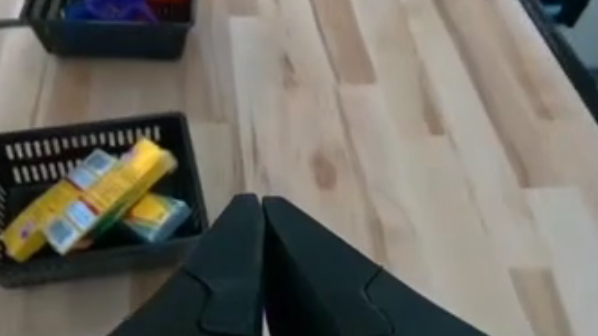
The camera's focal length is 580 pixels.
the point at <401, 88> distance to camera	551 mm
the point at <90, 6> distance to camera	524 mm
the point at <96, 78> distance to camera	511 mm
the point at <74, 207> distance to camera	374 mm
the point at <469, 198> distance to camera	486 mm
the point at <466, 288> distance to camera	437 mm
